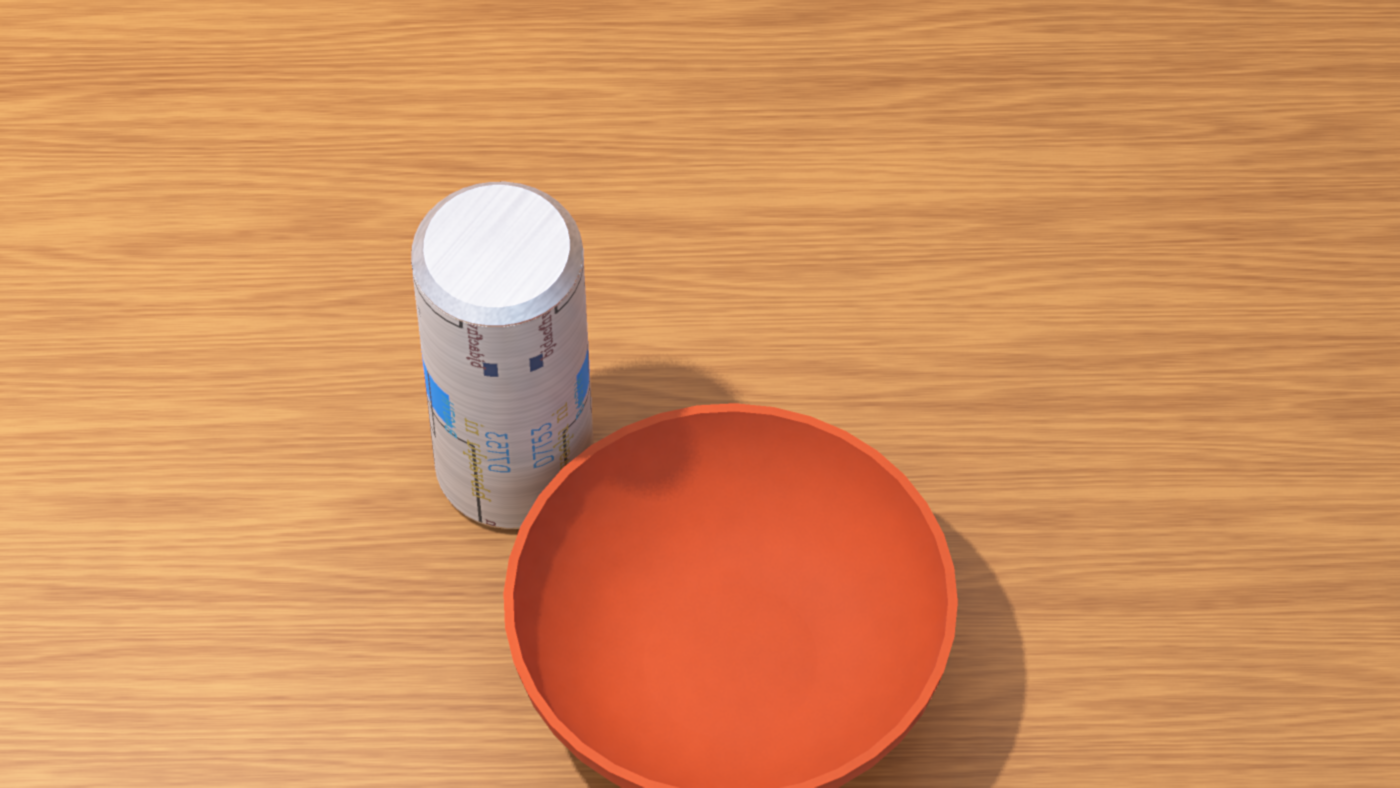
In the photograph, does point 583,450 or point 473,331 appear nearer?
point 473,331

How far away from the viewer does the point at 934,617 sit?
1419 millimetres

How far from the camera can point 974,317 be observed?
151.5 cm

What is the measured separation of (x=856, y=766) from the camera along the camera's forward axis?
4.512 feet

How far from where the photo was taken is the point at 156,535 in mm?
1473

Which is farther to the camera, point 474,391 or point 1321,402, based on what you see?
point 1321,402

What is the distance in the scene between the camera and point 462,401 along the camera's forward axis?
4.611 feet

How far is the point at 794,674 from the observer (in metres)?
1.440

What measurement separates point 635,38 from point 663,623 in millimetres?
238

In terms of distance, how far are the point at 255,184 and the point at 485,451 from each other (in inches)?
6.78

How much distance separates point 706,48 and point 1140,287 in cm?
17.9

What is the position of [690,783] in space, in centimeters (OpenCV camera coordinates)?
(-0.3, 12.3, 141.1)

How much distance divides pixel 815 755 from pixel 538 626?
9.8 centimetres

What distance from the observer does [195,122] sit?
1559mm

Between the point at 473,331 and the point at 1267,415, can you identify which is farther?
the point at 1267,415

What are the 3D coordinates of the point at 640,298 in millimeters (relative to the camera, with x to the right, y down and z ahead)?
(-20, -33, 1520)

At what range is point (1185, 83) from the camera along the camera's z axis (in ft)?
5.134

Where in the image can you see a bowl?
(730, 602)
